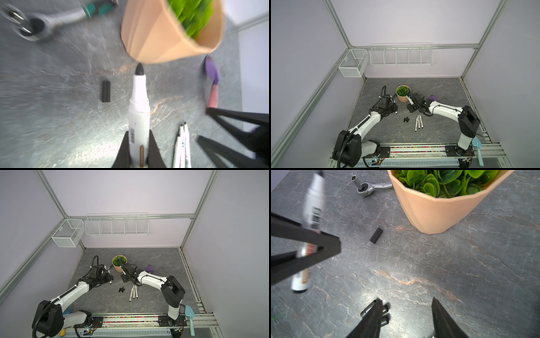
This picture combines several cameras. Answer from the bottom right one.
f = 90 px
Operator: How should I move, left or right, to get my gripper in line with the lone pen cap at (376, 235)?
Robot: My answer: left.
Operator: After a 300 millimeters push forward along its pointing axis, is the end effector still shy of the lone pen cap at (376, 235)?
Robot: no
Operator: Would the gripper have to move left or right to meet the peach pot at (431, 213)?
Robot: That's right.
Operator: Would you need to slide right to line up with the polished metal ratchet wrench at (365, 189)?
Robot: no
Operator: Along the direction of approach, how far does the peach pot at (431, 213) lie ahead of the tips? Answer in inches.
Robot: Looks like 2.0 inches.
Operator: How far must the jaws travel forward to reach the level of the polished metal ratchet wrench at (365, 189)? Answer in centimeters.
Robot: The polished metal ratchet wrench at (365, 189): 20.7 centimeters.
